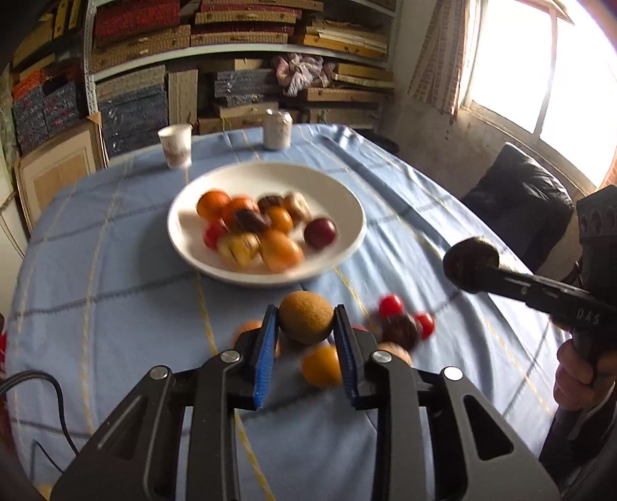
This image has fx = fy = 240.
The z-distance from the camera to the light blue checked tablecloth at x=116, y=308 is 0.199 m.
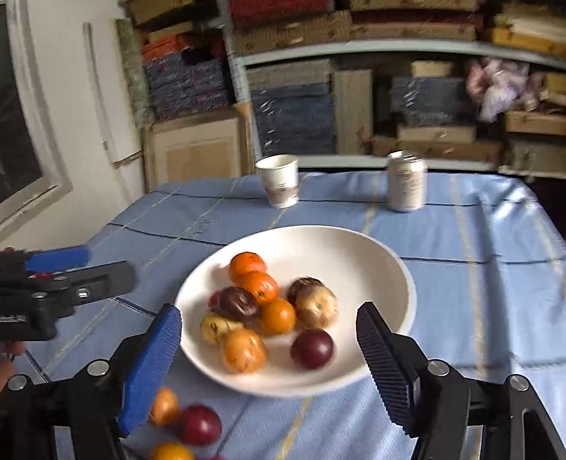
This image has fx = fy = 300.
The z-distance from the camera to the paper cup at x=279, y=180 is 0.532 m.
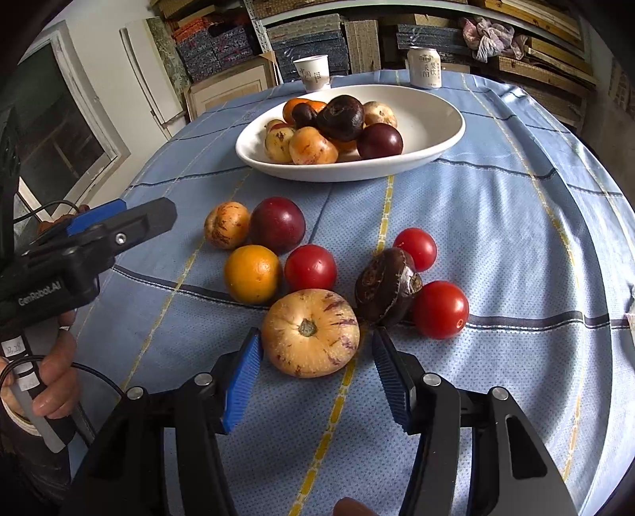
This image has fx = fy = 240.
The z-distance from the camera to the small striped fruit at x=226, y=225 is 0.168 m.
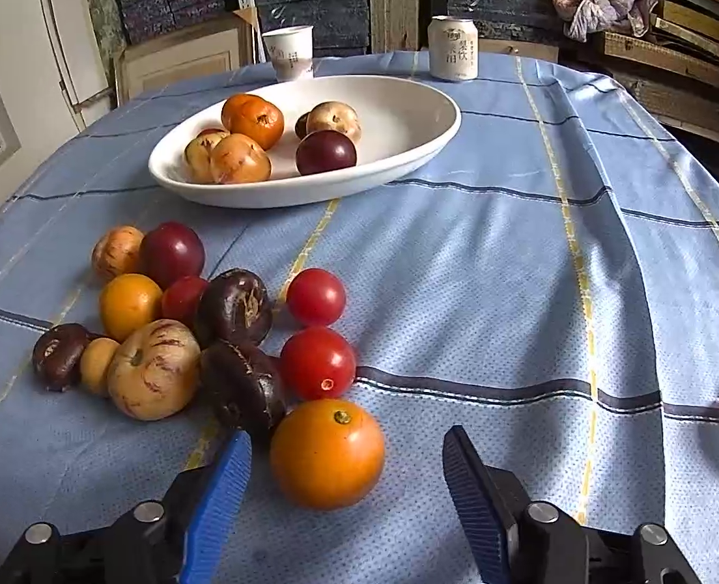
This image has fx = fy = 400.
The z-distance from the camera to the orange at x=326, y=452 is 0.109 m.
